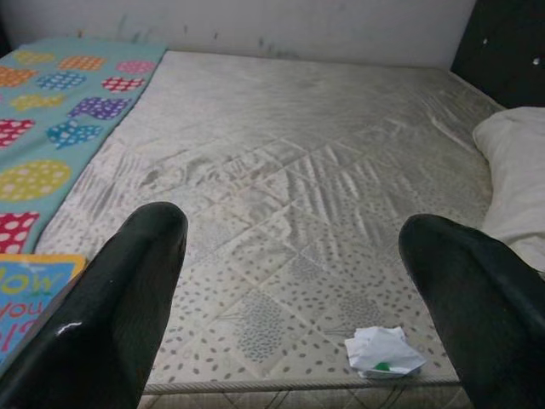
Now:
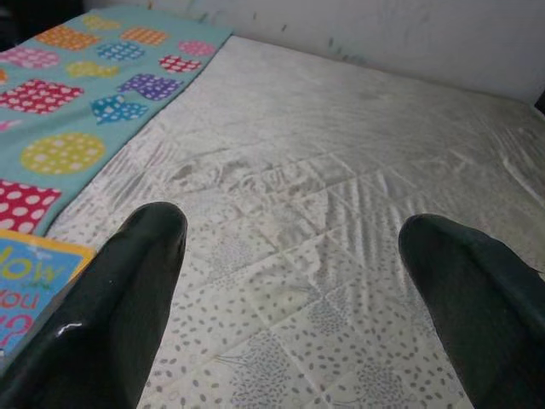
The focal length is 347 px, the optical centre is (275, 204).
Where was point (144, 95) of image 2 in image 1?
[95, 116]
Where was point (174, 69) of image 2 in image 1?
[118, 89]
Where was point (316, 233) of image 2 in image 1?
[282, 205]
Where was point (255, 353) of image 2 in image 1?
[249, 307]
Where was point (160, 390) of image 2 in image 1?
[174, 353]
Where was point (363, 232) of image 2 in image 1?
[322, 197]
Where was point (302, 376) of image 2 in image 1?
[294, 316]
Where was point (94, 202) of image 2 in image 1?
[72, 217]
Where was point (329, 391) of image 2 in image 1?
[319, 323]
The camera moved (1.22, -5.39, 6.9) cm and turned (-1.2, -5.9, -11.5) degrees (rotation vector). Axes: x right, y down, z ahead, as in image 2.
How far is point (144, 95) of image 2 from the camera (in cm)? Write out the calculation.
Same point in image 1: (95, 116)
Lens distortion: small
With the camera's turn undone = (95, 116) rotated by (1.2, 5.9, 11.5) degrees = (158, 83)
Disparity in x = 158 − 144 = 14 px
Pixels from centre = 158 − 275 = -117 px
Depth = (focal length × move right − pixels from centre × move ahead) / disparity = (347 × 1.22 − (-117) × 6.9) / 14 = (423.34 − (-807.3)) / 14 = 1230.64 / 14 = 87.9 cm
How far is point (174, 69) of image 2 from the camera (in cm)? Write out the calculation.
Same point in image 1: (118, 89)
Lens distortion: small
With the camera's turn undone = (118, 89) rotated by (1.2, 5.9, 11.5) degrees = (184, 61)
Disparity in x = 184 − 174 = 10 px
Pixels from centre = 184 − 275 = -91 px
Depth = (focal length × move right − pixels from centre × move ahead) / disparity = (347 × 1.22 − (-91) × 6.9) / 10 = (423.34 − (-627.9)) / 10 = 1051.24 / 10 = 105.1 cm
